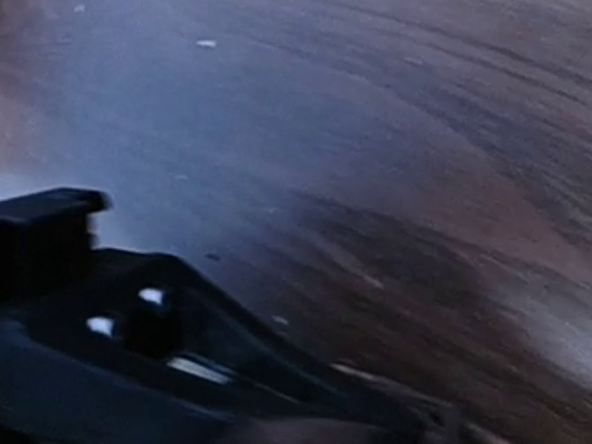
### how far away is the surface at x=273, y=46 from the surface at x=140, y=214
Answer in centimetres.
Approx. 9.4 centimetres

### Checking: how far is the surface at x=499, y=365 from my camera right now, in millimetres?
Approx. 110 millimetres

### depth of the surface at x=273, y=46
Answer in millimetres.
Approx. 159 millimetres

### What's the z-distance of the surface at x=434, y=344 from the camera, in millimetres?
Approx. 123 millimetres

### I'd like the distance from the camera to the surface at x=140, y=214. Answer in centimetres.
Approx. 22.1 centimetres

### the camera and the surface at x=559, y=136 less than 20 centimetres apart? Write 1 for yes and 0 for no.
1

